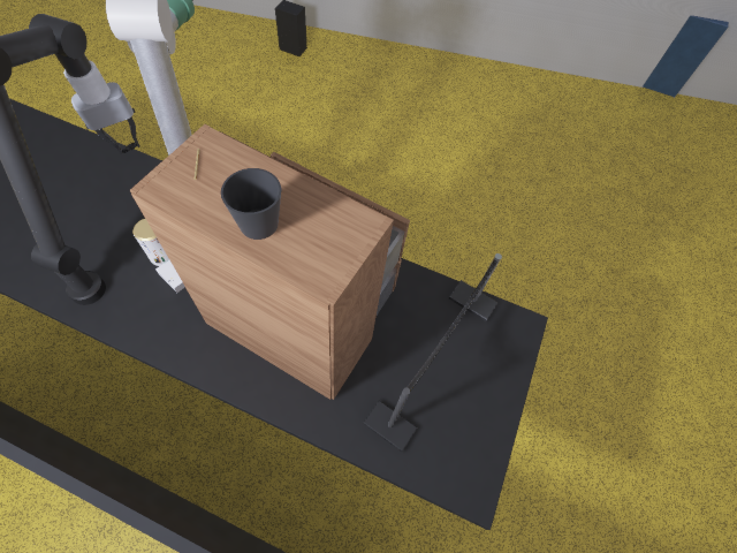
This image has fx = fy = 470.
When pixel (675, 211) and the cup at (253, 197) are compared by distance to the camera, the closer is the cup at (253, 197).
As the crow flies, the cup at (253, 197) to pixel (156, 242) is 53.5 cm.
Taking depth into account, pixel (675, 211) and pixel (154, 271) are 249.7 cm apart.
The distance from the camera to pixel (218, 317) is 101.1 cm.
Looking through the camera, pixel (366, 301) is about 83.3 cm away.
